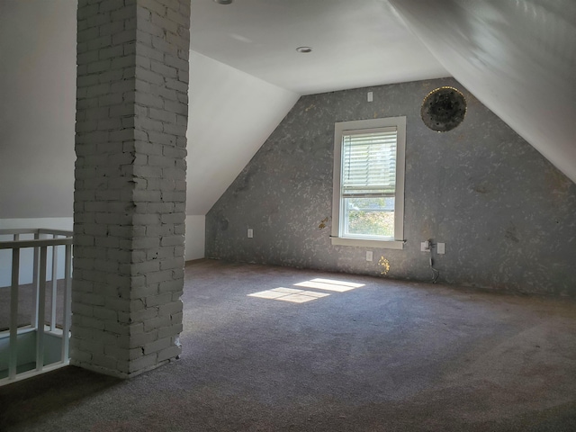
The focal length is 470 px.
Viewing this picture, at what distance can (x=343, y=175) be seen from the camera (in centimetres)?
565

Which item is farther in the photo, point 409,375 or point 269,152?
point 269,152

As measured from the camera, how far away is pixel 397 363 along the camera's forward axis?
8.57 ft

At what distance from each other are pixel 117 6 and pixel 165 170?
0.84 m

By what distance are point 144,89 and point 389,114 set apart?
3549 millimetres

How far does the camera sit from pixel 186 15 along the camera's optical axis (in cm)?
257

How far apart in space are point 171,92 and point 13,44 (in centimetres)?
137

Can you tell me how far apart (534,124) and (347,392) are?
202cm

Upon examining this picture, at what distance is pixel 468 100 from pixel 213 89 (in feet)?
8.68

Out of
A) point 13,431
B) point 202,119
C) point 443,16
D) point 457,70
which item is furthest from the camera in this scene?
point 202,119

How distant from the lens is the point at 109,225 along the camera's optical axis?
2.38 m

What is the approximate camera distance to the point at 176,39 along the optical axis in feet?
8.23

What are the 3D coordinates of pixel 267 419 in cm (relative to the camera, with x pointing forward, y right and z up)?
(193, -8, -84)

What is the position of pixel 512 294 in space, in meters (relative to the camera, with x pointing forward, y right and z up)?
(4.52, 2.18, -0.76)

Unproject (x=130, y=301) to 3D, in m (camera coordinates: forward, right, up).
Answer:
(2.32, -0.78, -0.42)

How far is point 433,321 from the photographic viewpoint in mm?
3500

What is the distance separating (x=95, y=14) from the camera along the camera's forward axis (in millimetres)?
2426

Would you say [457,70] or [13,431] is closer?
[13,431]

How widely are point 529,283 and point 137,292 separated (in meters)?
3.92

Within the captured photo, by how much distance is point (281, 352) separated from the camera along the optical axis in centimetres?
277

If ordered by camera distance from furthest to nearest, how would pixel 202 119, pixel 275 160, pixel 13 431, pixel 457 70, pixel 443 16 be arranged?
pixel 275 160 > pixel 202 119 > pixel 457 70 > pixel 443 16 > pixel 13 431

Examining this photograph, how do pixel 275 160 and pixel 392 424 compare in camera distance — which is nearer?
pixel 392 424

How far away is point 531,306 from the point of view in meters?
4.04
